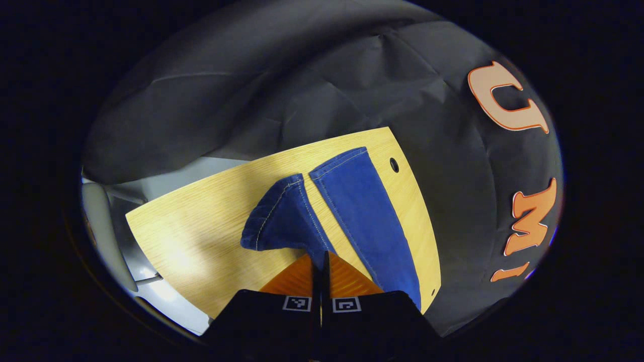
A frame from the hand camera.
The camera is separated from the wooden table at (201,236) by 6.1 in.
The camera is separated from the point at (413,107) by 18.2 in.
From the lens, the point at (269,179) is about 9.6 in away.
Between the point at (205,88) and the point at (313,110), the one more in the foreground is the point at (205,88).
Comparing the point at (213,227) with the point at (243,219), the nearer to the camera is the point at (213,227).
